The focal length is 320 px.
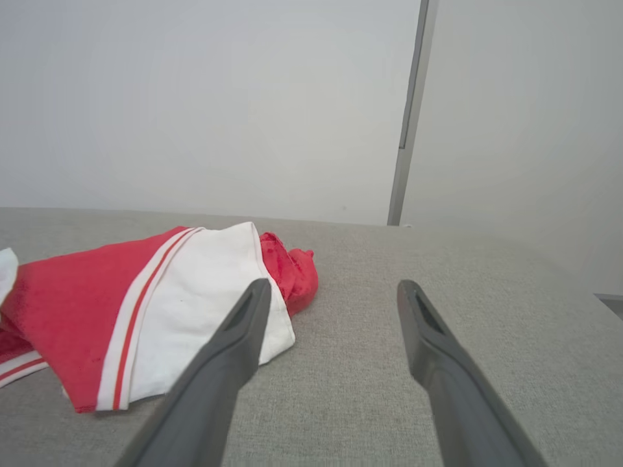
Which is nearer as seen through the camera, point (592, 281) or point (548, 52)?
point (548, 52)

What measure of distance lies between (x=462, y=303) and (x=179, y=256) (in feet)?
0.92

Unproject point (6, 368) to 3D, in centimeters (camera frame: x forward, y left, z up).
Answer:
(23.7, 22.5, -9.9)

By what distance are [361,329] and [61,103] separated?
73.1cm

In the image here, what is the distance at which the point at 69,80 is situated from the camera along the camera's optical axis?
2.029 ft

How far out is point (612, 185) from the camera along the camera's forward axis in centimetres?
66.5

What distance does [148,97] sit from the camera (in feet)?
2.04

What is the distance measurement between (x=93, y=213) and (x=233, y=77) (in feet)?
1.09

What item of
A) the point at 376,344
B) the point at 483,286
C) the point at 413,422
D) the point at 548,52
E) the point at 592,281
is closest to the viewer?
the point at 413,422

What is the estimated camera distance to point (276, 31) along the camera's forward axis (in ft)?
1.83

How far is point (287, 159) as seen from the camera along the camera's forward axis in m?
0.66

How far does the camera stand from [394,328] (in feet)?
0.95

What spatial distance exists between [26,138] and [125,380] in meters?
0.73

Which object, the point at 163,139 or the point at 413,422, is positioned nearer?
the point at 413,422

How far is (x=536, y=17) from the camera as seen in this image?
1.774ft

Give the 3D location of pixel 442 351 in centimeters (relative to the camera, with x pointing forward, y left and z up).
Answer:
(7.3, -3.1, -2.8)

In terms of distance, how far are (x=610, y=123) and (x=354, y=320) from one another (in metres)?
0.73

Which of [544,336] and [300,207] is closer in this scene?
[544,336]

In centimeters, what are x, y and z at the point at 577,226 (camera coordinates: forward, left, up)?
(72.1, -64.0, 1.7)

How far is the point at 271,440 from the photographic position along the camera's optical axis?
0.677 feet

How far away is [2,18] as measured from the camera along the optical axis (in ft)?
1.88

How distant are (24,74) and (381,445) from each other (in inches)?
33.51

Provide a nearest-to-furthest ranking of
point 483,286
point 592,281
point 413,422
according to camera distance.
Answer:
point 413,422
point 483,286
point 592,281
